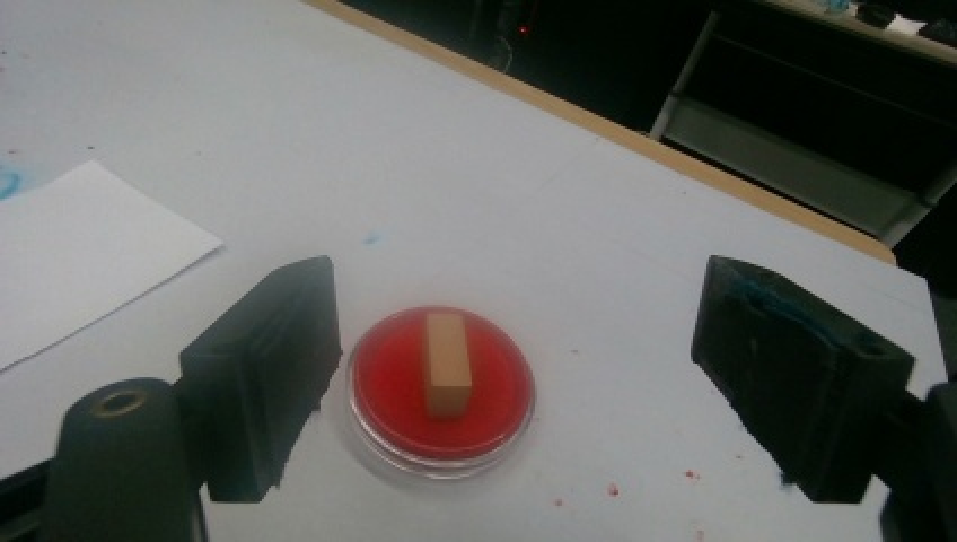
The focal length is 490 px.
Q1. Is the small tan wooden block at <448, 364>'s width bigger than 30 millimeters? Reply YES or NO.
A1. NO.

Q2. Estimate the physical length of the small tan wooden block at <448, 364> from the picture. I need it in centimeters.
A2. 4.0 centimeters.

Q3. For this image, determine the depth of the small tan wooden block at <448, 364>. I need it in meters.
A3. 0.180 meters.

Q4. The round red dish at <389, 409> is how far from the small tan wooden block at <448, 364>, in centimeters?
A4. 3.0 centimeters.

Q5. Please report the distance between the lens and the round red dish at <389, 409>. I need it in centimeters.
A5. 18.7 centimeters.

